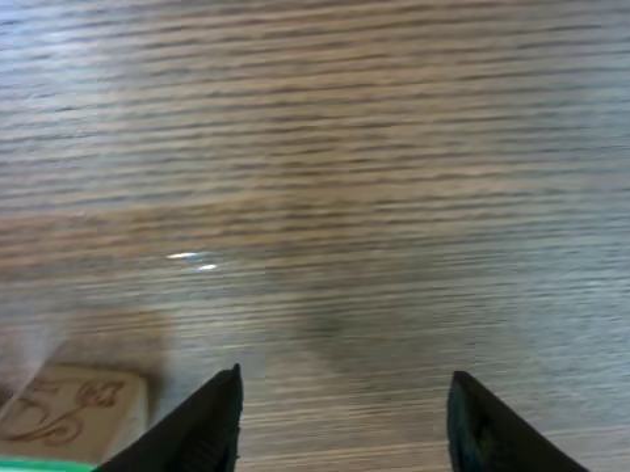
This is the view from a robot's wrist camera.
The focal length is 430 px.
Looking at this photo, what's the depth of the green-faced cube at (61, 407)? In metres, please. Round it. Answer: 0.12m.
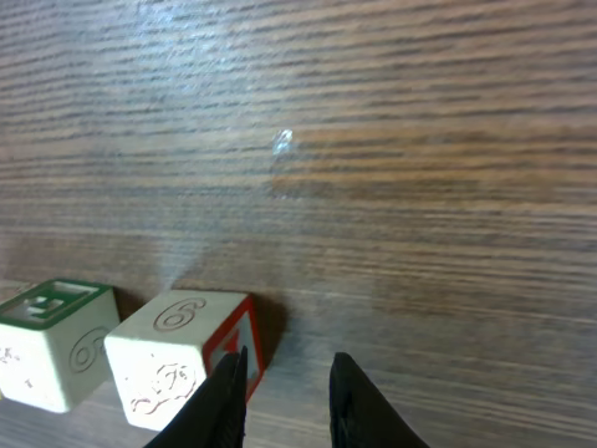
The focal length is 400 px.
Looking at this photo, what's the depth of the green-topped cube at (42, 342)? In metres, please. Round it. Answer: 0.12m.
